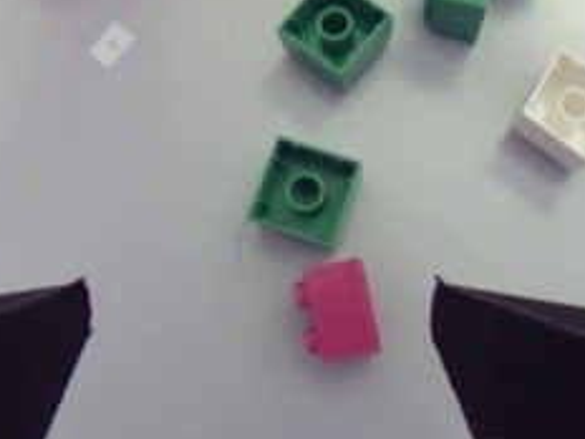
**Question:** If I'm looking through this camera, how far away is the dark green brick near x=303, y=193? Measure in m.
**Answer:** I'd say 0.207 metres.

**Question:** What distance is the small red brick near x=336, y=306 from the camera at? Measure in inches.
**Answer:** I'd say 7.1 inches.

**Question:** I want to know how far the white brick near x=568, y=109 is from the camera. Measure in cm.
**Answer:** About 18.8 centimetres from the camera.

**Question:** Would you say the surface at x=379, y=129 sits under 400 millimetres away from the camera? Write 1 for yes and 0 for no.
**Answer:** 1

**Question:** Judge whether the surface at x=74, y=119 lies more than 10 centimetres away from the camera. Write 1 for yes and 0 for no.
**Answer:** 1

